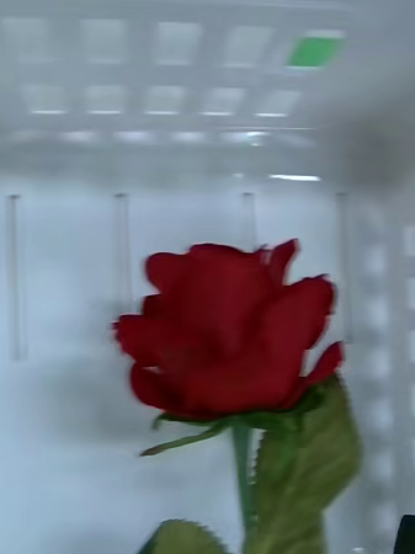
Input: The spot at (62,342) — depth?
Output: 21.3 cm
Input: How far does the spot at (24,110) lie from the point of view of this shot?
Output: 19.6 cm
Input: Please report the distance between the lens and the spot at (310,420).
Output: 16.5 cm
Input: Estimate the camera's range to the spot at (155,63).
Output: 17.5 cm
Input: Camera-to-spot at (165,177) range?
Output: 22.7 cm
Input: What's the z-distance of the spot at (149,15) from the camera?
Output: 15.0 cm
